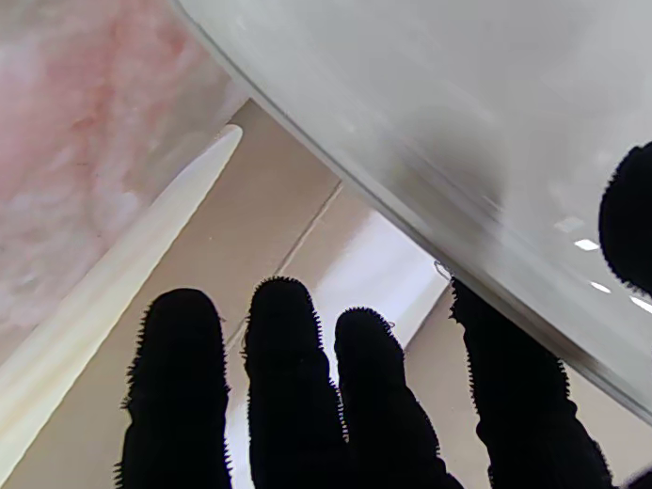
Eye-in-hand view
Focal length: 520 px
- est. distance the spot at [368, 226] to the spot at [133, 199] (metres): 0.13
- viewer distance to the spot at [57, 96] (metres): 0.23
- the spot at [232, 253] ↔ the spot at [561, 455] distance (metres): 0.23
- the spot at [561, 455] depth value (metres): 0.09
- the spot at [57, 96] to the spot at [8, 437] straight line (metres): 0.20
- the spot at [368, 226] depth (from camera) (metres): 0.28
